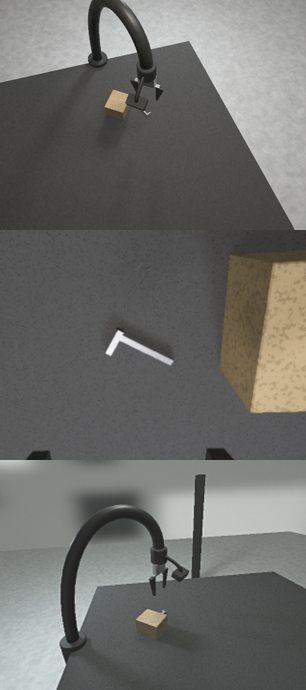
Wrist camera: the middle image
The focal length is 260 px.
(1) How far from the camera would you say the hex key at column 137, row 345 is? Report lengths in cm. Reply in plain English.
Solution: The hex key at column 137, row 345 appears at a camera distance of 20.4 centimetres.
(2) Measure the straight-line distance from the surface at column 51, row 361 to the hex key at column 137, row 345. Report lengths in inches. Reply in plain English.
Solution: The straight-line distance between the surface at column 51, row 361 and the hex key at column 137, row 345 is 3.0 inches.
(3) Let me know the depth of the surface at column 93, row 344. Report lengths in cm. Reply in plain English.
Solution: From where the picture was taken, the surface at column 93, row 344 is about 20.8 centimetres away.
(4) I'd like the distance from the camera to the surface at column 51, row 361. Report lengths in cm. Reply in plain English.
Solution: The camera is separated from the surface at column 51, row 361 by 21.1 centimetres.
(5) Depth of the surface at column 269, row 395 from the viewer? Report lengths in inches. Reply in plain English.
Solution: The surface at column 269, row 395 appears at a camera distance of 6.5 inches.
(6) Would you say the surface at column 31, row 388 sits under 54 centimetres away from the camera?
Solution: yep
